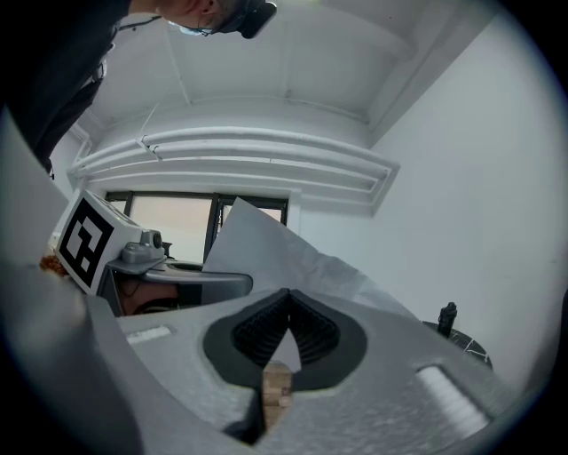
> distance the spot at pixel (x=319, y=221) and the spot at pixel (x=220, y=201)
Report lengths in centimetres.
130.8 centimetres
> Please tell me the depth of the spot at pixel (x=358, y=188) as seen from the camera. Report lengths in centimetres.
163.5 centimetres
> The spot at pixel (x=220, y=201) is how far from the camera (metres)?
1.693 metres
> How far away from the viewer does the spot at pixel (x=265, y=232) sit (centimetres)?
14.7 centimetres
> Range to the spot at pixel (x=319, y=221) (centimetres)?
153.4 centimetres
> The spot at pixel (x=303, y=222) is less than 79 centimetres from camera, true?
no
